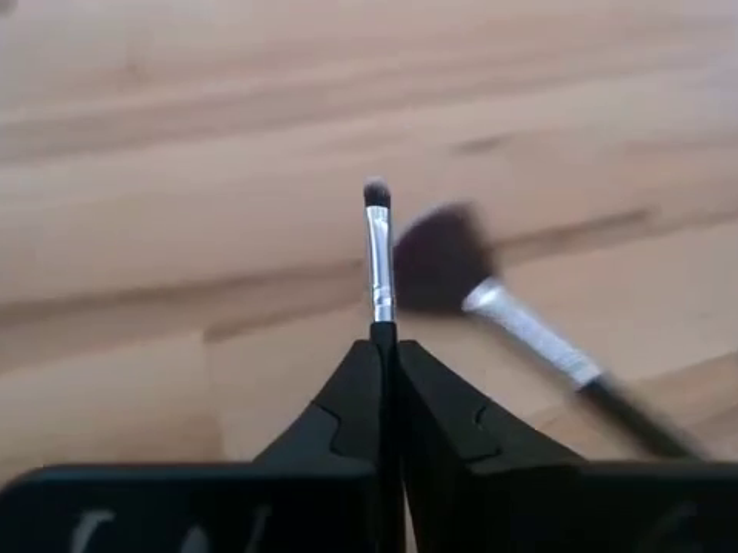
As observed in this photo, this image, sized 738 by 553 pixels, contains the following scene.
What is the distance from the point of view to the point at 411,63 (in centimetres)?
19.0

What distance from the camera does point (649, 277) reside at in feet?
0.536

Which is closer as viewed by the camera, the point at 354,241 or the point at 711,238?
the point at 354,241

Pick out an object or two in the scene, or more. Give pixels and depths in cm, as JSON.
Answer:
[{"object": "silvery ferrule", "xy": [489, 301], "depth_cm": 15.1}]

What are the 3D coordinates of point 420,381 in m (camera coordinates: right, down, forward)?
(0.008, 0.018, 0.084)

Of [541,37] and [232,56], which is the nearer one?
[232,56]

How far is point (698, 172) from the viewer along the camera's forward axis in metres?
0.186

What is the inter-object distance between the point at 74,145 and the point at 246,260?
6.9cm

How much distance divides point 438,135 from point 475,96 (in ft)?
0.083

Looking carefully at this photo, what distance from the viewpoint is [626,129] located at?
0.624 ft

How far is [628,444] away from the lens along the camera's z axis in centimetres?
13.8

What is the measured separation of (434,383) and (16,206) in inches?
5.31

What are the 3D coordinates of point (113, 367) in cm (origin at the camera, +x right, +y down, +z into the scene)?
(-6.7, 2.4, 12.7)

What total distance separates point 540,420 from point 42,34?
0.684ft

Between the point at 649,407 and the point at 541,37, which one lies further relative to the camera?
the point at 541,37

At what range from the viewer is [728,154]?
0.192 m

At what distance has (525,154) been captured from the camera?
0.584 ft

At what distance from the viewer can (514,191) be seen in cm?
17.0
